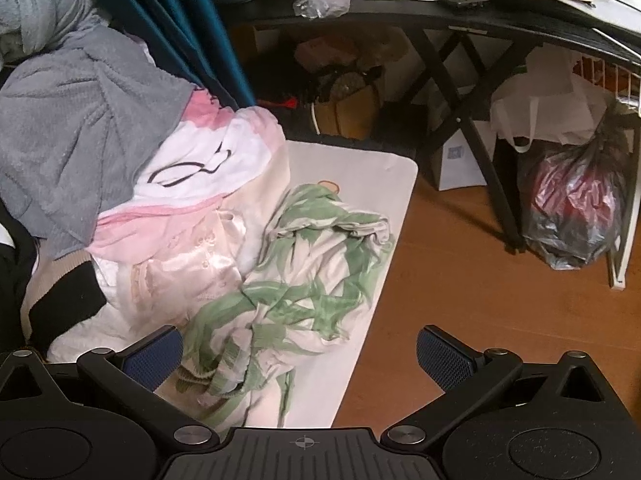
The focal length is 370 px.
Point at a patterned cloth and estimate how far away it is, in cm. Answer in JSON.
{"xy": [299, 306], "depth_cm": 42.8}
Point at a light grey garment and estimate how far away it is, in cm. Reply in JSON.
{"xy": [86, 113], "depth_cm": 47.9}
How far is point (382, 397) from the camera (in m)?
0.840
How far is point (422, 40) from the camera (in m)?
0.564
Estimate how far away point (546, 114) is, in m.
0.712
